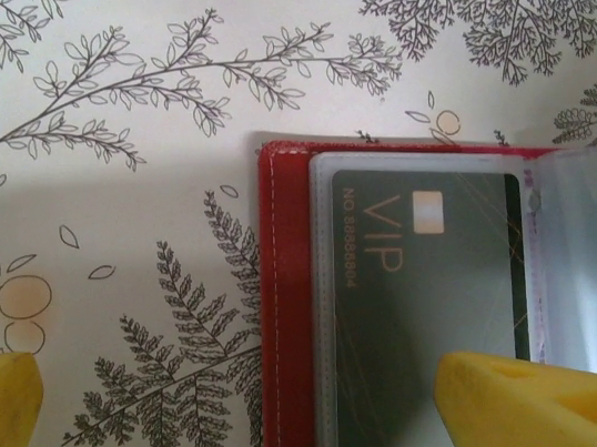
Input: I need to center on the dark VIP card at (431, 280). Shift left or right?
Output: Right, no doubt.
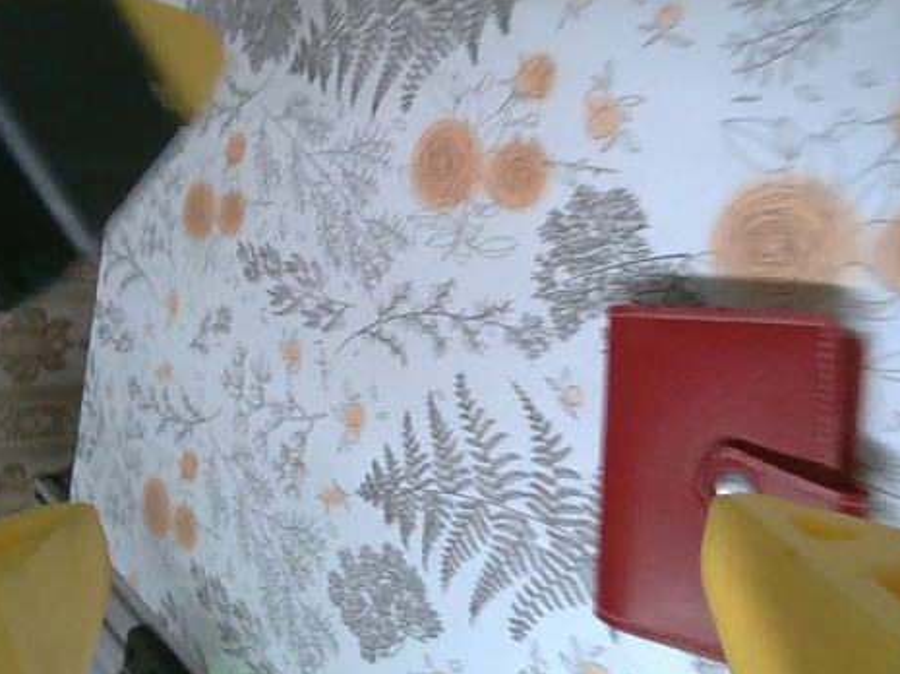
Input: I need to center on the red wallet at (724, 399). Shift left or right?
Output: Right, no doubt.
